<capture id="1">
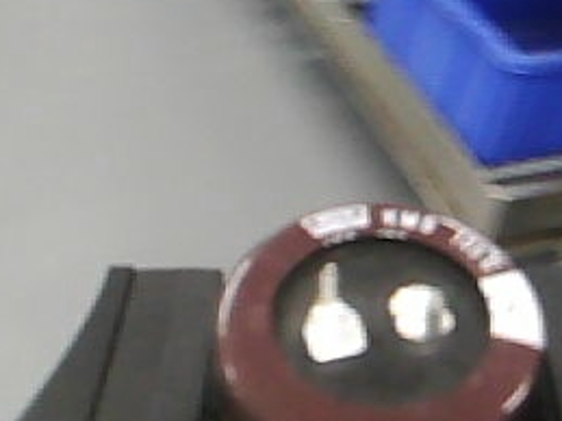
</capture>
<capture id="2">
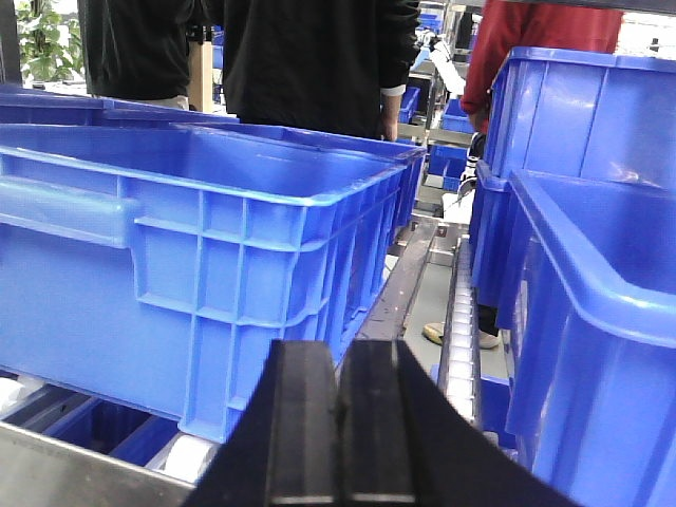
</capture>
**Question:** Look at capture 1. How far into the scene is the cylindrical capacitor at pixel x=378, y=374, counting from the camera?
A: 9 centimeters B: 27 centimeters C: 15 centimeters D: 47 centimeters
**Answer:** A

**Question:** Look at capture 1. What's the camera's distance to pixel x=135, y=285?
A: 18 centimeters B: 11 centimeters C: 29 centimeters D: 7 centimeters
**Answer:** B

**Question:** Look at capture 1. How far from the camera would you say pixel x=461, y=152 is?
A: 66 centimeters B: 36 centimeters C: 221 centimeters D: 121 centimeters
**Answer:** D

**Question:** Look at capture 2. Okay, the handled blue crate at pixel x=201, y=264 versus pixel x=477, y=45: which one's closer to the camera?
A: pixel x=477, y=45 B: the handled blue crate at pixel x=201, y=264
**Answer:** B

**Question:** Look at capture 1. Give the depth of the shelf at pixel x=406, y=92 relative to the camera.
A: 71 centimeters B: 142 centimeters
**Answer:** B

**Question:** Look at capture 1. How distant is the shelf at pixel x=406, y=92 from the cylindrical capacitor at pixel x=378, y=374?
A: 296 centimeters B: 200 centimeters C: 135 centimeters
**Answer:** C

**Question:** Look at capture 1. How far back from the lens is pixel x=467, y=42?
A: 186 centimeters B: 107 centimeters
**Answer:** B

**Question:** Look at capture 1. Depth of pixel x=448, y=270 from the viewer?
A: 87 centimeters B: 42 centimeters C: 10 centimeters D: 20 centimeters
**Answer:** C

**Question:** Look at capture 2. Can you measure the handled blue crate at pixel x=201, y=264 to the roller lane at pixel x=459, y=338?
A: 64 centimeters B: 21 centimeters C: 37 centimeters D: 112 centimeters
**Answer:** C

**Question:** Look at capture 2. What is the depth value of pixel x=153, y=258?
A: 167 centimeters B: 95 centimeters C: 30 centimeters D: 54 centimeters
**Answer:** C

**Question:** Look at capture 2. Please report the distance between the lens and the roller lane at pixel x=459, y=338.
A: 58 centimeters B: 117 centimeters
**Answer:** A

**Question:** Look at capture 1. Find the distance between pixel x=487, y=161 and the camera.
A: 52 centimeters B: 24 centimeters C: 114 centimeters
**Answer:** C

